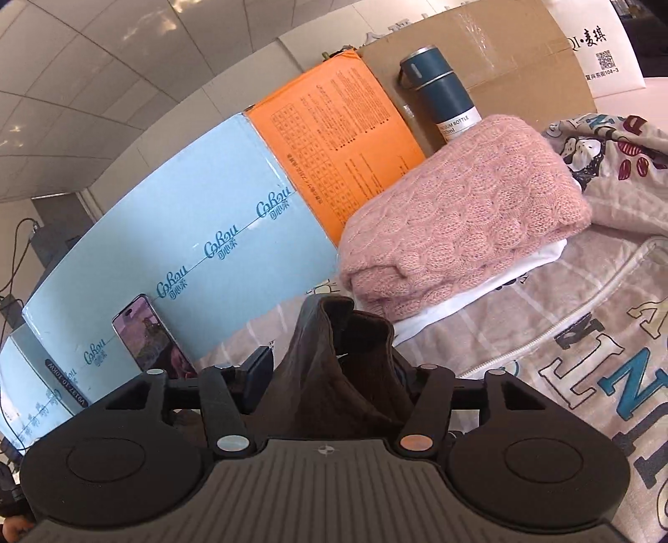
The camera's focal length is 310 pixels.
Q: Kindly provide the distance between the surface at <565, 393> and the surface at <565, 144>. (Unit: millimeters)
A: 330 mm
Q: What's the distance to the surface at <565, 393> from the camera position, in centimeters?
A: 11.6 cm
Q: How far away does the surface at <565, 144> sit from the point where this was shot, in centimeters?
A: 27.6 cm
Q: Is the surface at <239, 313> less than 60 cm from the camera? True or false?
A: True
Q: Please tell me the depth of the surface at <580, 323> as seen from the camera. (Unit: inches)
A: 5.5 in
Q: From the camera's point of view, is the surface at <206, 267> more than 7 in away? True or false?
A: True
